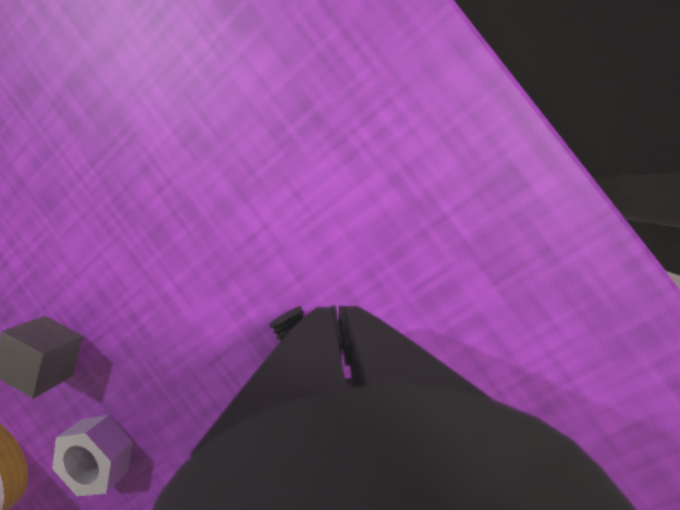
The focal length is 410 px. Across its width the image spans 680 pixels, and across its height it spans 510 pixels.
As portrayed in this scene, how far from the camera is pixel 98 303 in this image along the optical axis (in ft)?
0.638

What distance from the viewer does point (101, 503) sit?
214mm

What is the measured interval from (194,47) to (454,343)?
0.528ft

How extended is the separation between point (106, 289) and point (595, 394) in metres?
0.213

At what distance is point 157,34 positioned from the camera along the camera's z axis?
16.9cm

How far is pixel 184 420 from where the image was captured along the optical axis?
197 millimetres

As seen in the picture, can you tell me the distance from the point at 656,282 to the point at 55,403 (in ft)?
0.907

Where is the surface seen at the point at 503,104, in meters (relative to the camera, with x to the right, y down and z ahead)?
(0.057, -0.054, 0.154)

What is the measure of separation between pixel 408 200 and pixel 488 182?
1.13 inches

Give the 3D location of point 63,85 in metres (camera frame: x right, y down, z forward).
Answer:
(-0.128, -0.078, 0.179)

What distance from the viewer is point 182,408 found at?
0.196 meters

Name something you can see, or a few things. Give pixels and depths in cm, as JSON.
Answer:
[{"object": "nut", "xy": [84, 465], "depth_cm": 20.2}, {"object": "block", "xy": [37, 356], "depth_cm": 17.5}]

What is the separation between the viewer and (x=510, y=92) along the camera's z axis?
0.153m

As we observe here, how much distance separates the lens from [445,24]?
153 mm

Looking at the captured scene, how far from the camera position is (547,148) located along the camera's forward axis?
15.4 centimetres
